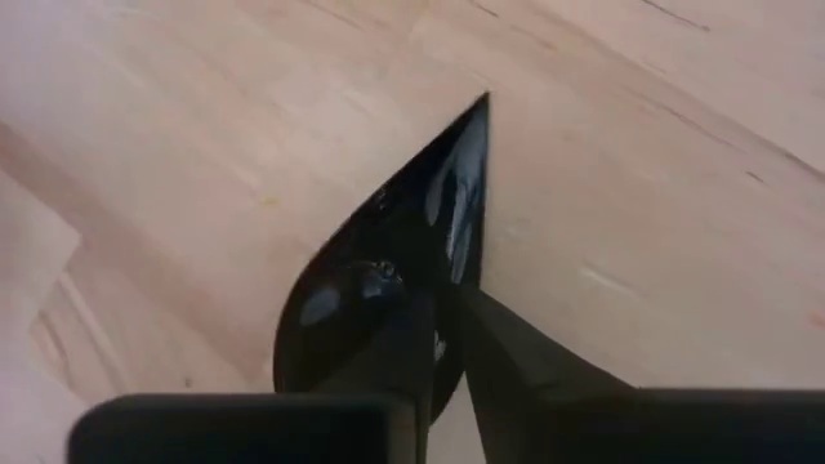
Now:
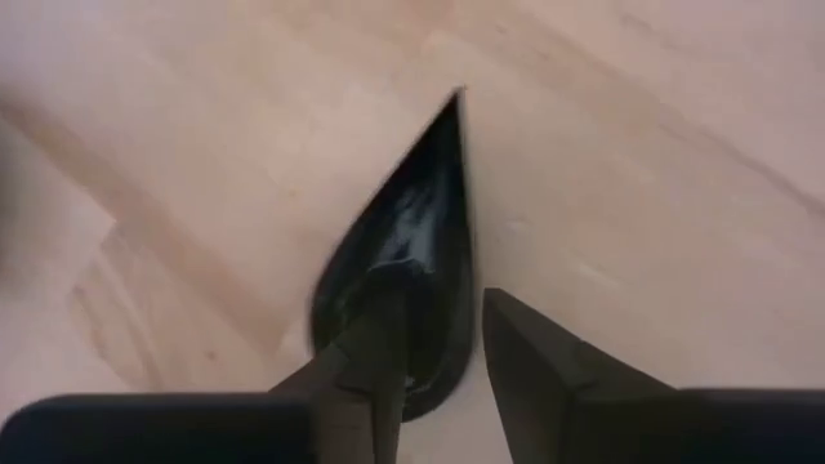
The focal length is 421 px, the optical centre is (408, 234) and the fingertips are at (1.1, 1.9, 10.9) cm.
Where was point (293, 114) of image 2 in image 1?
[268, 116]
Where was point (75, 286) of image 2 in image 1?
[39, 312]
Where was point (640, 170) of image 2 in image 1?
[650, 165]
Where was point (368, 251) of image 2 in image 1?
[354, 260]
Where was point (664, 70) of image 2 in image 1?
[676, 53]
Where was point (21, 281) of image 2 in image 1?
out of view
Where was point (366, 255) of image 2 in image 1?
[352, 264]
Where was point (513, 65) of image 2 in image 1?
[510, 52]
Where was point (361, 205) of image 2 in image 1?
[350, 213]
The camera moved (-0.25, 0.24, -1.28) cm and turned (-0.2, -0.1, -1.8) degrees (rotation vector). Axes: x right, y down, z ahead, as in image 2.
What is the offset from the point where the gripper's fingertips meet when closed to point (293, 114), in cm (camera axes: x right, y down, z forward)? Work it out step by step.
Match in image 1: (268, 116)
Lens distortion: small
Corrected for the turn = (268, 116) rotated by (0.2, 0.1, 1.8) degrees = (272, 110)
Shift in x = 272 - 293 = -21 px
Pixels from centre = 272 - 408 = -136 px
Depth = (focal length · move right - pixels from centre · move ahead) / shift = (421 · (-0.25) - (-136) · (-1.28)) / (-21) = (-105.25 - 174.08) / (-21) = -279.33 / (-21) = 13.3 cm
Right of the camera = (x - centre x) · depth / focal length = (293 - 408) · 13.3 / 421 = -3.6 cm
Down from the camera = (y - centre y) · depth / focal length = (114 - 234) · 13.3 / 421 = -3.8 cm
From the fingertips = (right, down, depth) - fingertips = (-3.6, -3.8, 13.3) - (1.1, 1.9, 10.9) = (-4.7, -5.7, 2.4) cm
Would the fingertips close on that exact spot? no
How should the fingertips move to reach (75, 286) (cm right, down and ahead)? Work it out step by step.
Match in image 1: (39, 312)
Lens distortion: small
Corrected for the turn = (39, 312) rotated by (0.2, 0.1, 1.8) degrees = (38, 299)
Shift in x = 38 - 75 = -37 px
Pixels from centre = 38 - 408 = -370 px
Depth = (focal length · move right - pixels from centre · move ahead) / shift = (421 · (-0.25) - (-370) · (-1.28)) / (-37) = (-105.25 - 473.6) / (-37) = -578.85 / (-37) = 15.6 cm
Right of the camera ≈ -12.6 cm
Down from the camera ≈ 2.0 cm
From the fingertips = (right, down, depth) - fingertips = (-12.6, 2.0, 15.6) - (1.1, 1.9, 10.9) = (-13.7, 0.1, 4.7) cm
Would the fingertips close on that exact spot? no
